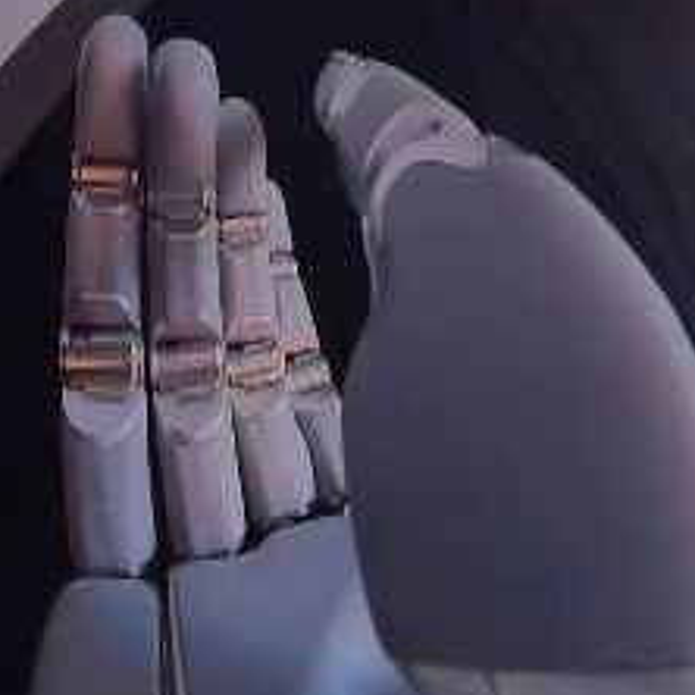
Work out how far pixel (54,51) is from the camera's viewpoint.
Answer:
About 21.7 centimeters from the camera.
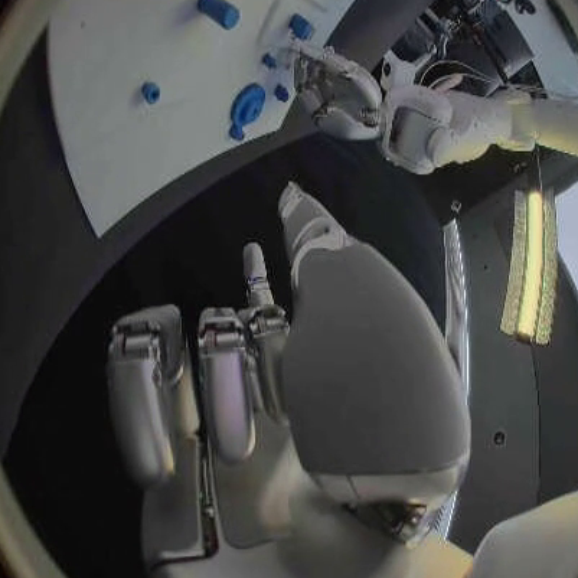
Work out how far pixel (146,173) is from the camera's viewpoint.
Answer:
About 19.0 centimeters from the camera.
